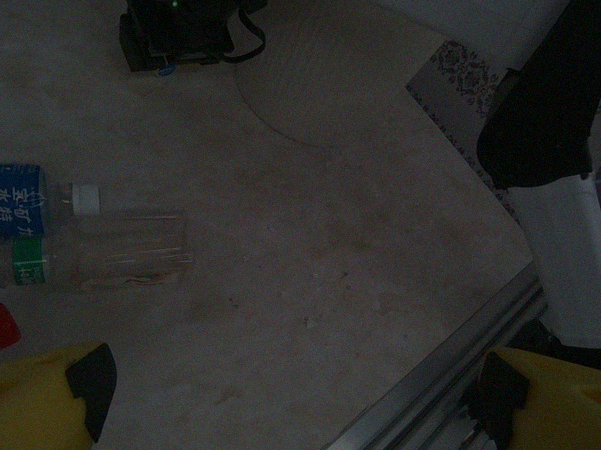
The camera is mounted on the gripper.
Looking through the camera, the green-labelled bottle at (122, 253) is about 13.5 inches away.
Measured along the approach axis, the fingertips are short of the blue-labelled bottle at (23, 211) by 7.4 inches.
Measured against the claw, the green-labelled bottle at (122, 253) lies left.
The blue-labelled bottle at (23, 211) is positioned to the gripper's left.
